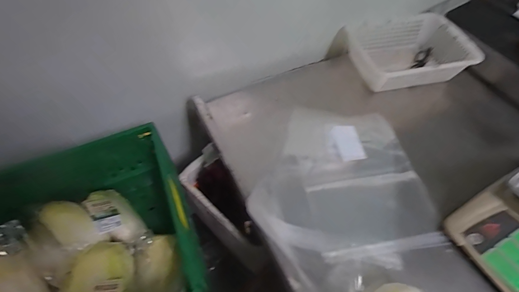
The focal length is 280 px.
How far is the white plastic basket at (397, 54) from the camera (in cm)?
82.0
